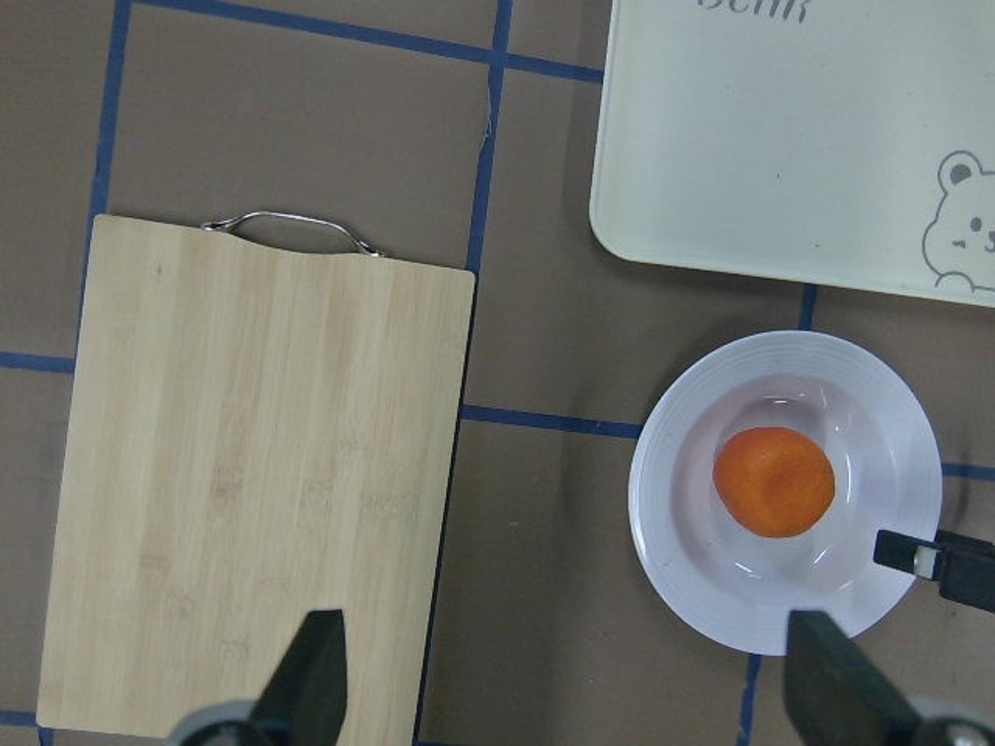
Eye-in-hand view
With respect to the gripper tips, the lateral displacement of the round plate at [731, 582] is 6 inches right.
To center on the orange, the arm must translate right.
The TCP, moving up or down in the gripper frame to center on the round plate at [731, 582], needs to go 5 inches down.
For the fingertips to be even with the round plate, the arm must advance 13 inches.
